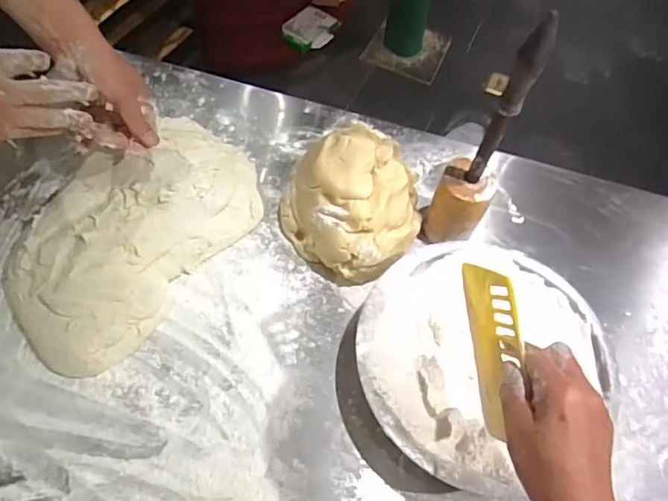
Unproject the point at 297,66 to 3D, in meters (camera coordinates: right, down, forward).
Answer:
(-0.137, -0.696, 1.976)

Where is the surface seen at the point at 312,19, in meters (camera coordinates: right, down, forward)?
(-0.083, -0.901, 2.030)

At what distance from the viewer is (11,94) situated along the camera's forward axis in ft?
1.592

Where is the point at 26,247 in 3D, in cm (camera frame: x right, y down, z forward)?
(-38.2, -0.3, 64.8)

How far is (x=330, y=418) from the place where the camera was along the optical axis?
1.978 ft

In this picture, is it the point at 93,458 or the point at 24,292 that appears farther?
the point at 24,292

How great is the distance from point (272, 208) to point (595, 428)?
505 millimetres

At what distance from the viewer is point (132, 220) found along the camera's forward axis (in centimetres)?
65.4

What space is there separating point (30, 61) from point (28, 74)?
0.013 metres

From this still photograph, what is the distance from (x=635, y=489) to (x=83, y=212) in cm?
73.3

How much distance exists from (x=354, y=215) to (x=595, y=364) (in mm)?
321

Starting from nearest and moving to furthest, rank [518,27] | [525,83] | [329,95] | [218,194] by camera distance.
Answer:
1. [525,83]
2. [218,194]
3. [329,95]
4. [518,27]

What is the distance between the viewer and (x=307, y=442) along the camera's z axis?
1.933 feet

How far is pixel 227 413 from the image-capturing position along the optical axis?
23.63 inches

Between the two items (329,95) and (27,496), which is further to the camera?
(329,95)

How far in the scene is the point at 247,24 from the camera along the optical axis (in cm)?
184.6

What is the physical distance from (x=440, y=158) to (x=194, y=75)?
43.6 centimetres

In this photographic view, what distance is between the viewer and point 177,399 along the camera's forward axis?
60.5cm

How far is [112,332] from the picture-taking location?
1.983 feet

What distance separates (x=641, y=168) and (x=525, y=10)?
88.3cm

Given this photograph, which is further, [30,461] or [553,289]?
[553,289]

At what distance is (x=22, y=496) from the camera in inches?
21.31

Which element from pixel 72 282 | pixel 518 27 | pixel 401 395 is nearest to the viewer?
pixel 401 395
